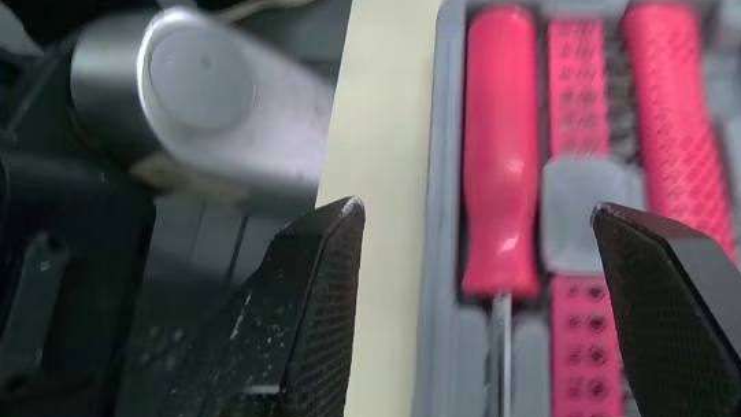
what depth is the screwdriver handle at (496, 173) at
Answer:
14.9cm or so.
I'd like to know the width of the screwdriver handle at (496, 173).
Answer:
About 2.2cm, judging by the image.
